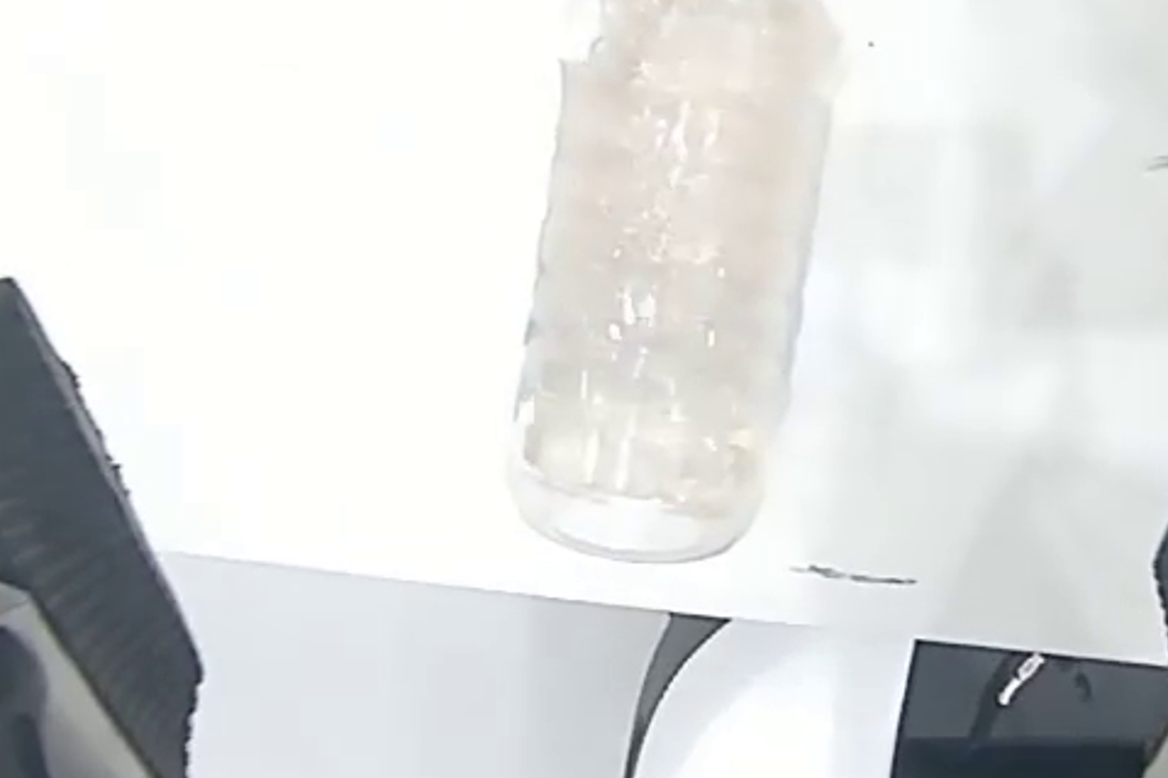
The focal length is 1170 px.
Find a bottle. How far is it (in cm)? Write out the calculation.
Position in the image: (696, 62)
Edges: (554, 161), (815, 197)
Size in the image = √((815 - 554)² + (197 - 161)²) = 263 px
True size ≈ 6.4 cm
Depth = focal length · true size / size in the image = 1170 · 6.4 / 263 = 28.5 cm
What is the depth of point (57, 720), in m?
0.079
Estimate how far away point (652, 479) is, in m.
0.301
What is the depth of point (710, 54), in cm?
26.6
